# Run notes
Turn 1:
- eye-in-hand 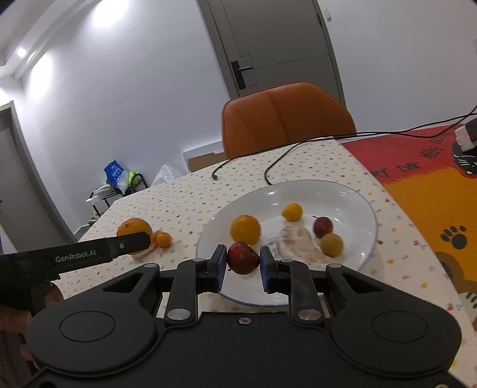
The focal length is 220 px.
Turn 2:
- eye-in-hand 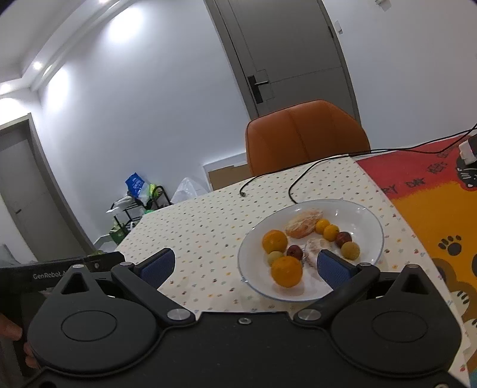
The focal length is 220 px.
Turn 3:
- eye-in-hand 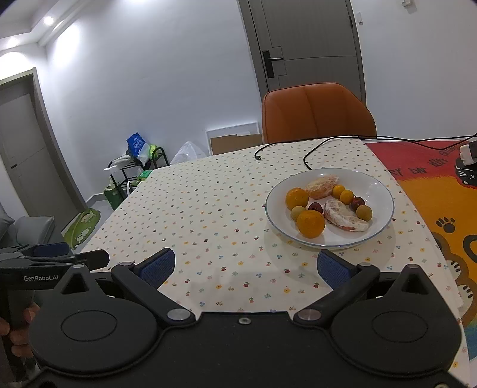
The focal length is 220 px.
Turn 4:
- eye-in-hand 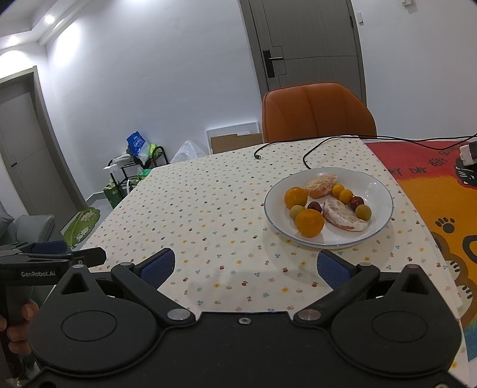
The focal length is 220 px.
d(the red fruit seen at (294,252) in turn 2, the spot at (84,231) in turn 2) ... 3.057 m
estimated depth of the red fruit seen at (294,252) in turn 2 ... 0.298 m
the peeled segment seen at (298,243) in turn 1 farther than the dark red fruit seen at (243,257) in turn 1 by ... 0.106 m
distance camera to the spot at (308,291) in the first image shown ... 0.070 m
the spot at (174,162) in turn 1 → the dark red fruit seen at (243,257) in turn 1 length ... 1.868 m
